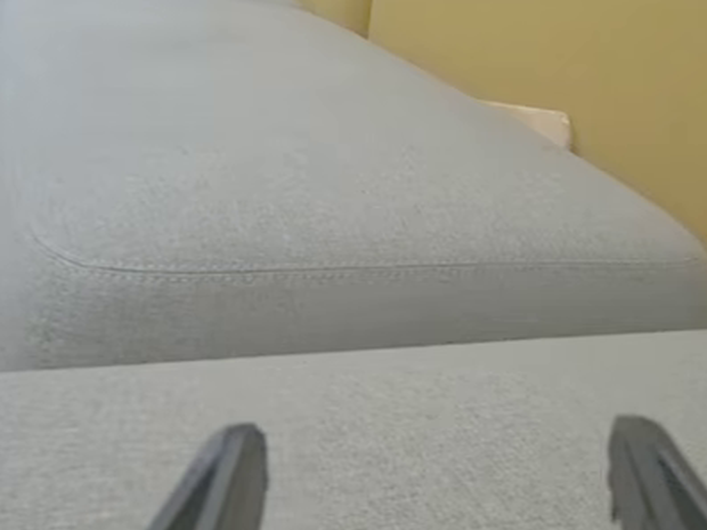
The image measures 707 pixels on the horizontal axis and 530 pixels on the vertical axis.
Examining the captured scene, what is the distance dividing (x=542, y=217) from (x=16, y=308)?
0.367 m

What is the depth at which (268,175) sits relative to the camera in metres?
0.627

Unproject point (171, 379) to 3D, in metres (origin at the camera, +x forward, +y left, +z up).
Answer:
(0.330, 0.068, -0.043)

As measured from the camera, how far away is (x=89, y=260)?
530 mm

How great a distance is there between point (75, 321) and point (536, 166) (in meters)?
0.419

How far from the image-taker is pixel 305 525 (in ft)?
0.798

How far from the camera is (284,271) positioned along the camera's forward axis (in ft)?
1.806

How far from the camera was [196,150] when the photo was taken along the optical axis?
65.3 centimetres

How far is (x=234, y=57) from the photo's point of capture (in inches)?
36.67

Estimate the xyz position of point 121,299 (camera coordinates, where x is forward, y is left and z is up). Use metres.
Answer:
(0.518, 0.133, -0.021)

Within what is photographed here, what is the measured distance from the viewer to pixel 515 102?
1.105 metres

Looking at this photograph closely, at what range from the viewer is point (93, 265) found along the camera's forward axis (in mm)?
526

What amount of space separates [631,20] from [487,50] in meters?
0.307

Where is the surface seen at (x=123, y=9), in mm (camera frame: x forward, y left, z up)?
(1133, 278, 309)

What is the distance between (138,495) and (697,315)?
548 mm

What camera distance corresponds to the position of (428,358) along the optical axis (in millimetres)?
373

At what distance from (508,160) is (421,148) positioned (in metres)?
0.084

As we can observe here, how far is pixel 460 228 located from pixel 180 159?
0.201 meters
